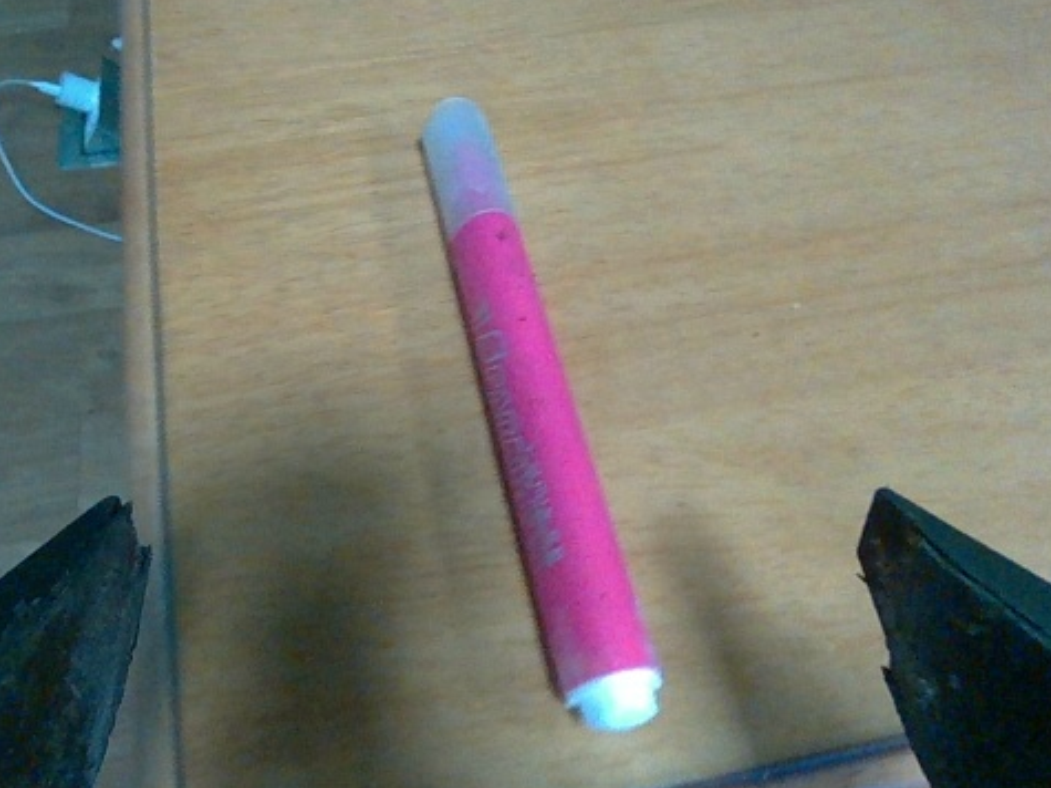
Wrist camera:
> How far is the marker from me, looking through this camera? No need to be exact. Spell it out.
one hundred fifty-four millimetres
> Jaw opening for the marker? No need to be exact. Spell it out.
sixteen millimetres
